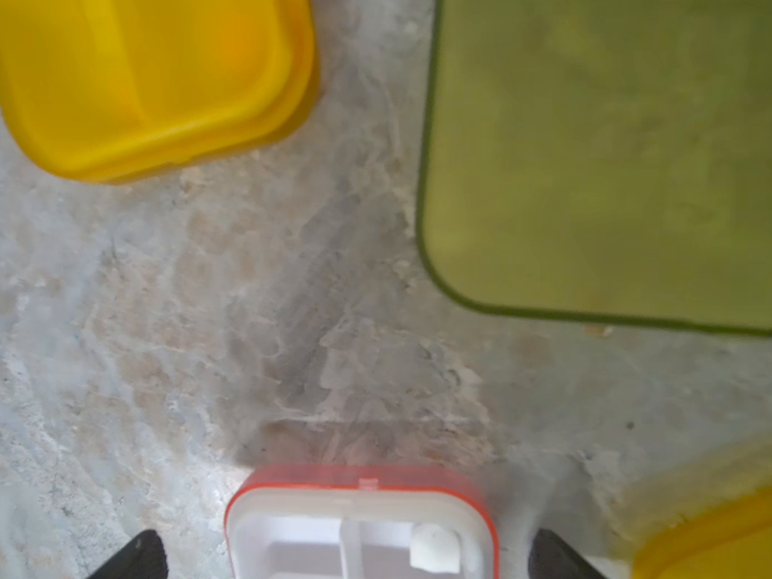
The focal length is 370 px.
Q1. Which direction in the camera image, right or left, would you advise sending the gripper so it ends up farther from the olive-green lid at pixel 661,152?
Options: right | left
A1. left

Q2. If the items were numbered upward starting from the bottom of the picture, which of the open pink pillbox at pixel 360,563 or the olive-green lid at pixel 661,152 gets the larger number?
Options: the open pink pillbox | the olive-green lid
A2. the olive-green lid

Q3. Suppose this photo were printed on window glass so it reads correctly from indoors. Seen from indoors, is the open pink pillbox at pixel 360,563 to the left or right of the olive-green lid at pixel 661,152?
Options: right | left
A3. left

